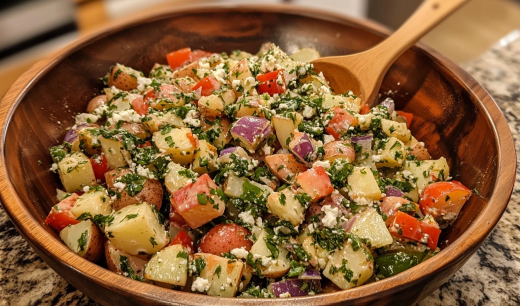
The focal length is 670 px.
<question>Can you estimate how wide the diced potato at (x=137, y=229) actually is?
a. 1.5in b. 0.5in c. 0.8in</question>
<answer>a.</answer>
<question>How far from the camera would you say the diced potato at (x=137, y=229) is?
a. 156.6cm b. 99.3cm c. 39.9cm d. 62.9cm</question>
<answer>c.</answer>
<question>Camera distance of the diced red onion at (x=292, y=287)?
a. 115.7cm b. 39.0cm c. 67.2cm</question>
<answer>b.</answer>
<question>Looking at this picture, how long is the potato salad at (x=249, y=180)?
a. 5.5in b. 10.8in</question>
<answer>b.</answer>
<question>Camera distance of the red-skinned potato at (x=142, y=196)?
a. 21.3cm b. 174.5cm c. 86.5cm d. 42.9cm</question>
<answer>d.</answer>
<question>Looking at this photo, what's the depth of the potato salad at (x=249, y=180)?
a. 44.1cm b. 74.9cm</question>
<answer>a.</answer>
